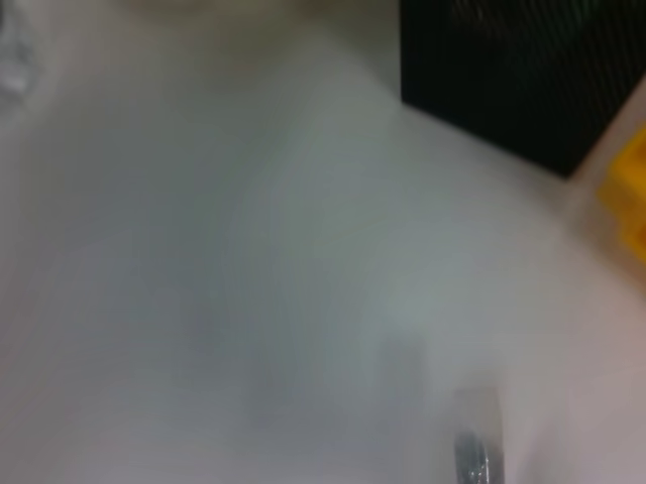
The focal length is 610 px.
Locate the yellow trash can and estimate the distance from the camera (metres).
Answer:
(630, 191), 0.173 metres

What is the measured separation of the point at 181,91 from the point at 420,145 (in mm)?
102

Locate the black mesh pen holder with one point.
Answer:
(525, 82)

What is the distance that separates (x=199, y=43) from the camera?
0.850 feet

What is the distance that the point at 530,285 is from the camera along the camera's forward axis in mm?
226

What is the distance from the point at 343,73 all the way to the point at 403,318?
0.335 feet

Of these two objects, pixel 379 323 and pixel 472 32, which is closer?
pixel 472 32

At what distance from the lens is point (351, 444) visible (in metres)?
0.222

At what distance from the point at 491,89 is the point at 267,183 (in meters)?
0.093

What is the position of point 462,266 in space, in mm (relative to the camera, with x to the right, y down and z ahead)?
(50, 9, 230)

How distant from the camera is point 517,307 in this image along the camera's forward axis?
0.225 m

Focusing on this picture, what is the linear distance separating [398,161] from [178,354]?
0.372 ft

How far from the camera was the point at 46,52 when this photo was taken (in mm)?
266

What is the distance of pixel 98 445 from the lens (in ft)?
0.760

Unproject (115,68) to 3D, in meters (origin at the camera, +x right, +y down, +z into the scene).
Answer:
(-0.091, -0.074, 0.261)

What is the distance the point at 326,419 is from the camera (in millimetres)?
224

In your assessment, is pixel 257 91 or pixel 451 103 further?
pixel 257 91

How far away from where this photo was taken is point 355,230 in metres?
0.237

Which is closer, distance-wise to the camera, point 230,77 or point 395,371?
point 395,371
